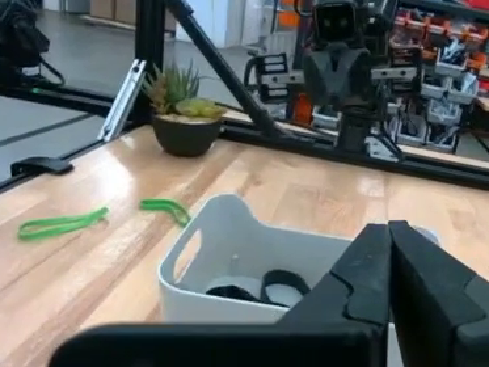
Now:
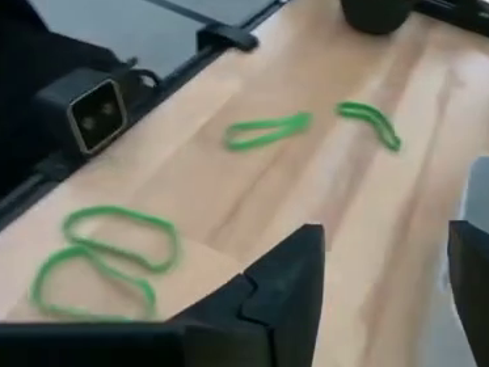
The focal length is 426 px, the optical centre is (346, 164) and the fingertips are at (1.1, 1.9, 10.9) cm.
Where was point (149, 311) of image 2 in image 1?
out of view
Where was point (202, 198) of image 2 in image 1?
out of view
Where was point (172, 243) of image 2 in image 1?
out of view
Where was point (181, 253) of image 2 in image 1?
out of view
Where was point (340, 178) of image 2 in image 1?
[129, 250]
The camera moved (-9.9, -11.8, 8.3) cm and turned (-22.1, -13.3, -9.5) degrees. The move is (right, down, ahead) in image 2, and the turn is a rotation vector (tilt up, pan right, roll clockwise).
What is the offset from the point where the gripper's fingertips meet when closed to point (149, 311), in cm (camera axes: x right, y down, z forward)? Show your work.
Same point in image 1: out of view, so can't triangulate
Depth by eye ≈ 24.4 cm
Right of the camera = (x − centre x) × depth ÷ focal length = (149 − 346) × 24.4 ÷ 426 = -11.3 cm
Down from the camera = (y − centre y) × depth ÷ focal length = (311 − 164) × 24.4 ÷ 426 = 8.4 cm
Offset = (right, down, depth) − fingertips = (-11.3, 8.4, 24.4) − (1.1, 1.9, 10.9) = (-12.4, 6.5, 13.5) cm
If I closed now, would that point be between the fingertips? no
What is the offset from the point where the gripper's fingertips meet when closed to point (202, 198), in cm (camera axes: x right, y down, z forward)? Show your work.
Same point in image 1: out of view, so can't triangulate
Depth by eye ≈ 30.4 cm
Right of the camera = (x − centre x) × depth ÷ focal length = (202 − 346) × 30.4 ÷ 426 = -10.3 cm
Down from the camera = (y − centre y) × depth ÷ focal length = (198 − 164) × 30.4 ÷ 426 = 2.4 cm
Offset = (right, down, depth) − fingertips = (-10.3, 2.4, 30.4) − (1.1, 1.9, 10.9) = (-11.4, 0.5, 19.5) cm
If I closed now, would that point be between the fingertips? no
